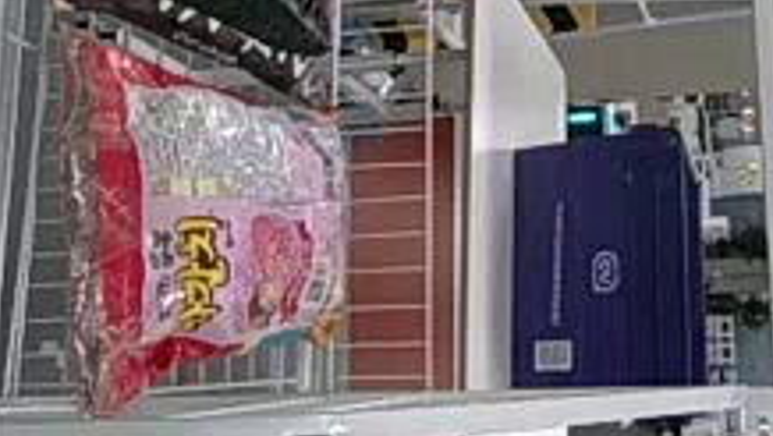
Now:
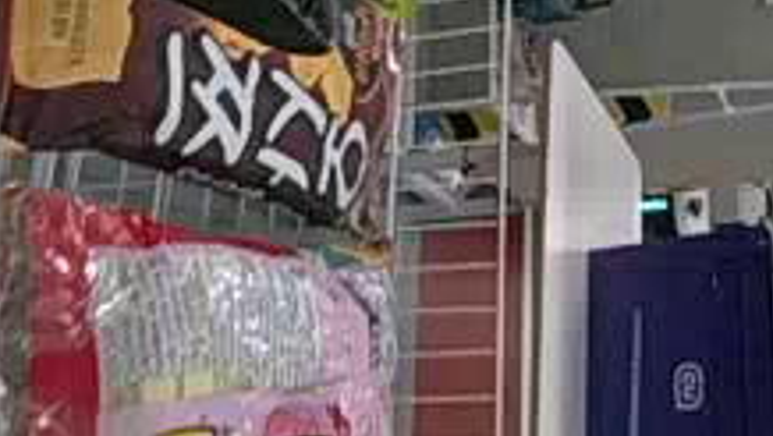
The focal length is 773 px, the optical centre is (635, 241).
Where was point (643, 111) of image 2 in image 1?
[569, 21]
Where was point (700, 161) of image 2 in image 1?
[624, 72]
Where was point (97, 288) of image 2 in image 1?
[133, 112]
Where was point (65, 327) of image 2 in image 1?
[116, 136]
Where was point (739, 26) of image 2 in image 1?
out of view
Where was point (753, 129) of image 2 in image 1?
[673, 41]
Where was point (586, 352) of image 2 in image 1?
[512, 243]
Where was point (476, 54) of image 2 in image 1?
out of view
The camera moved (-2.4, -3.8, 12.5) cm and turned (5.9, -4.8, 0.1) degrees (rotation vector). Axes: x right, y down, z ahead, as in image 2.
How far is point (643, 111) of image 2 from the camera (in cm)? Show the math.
Same point in image 1: (569, 21)
Lens distortion: small
Without the rotation = (569, 21) rotated by (-5.9, 4.8, -0.1) degrees = (634, 106)
Shift in x = 634 - 643 = -9 px, too small to triangulate
Depth by eye ~ 226.2 cm
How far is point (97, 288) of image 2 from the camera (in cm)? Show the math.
Same point in image 1: (133, 112)
Lens distortion: small
Without the rotation = (133, 112) rotated by (-5.9, 4.8, -0.1) degrees = (225, 198)
Shift in x = 225 - 97 = 128 px
Pixels from centre = 225 - 635 = -410 px
Depth = (focal length * move right - pixels from centre * move ahead) / shift = (773 * (-2.4) - (-410) * 12.5) / 128 = (-1855.2 - (-5125)) / 128 = 3269.8 / 128 = 25.5 cm
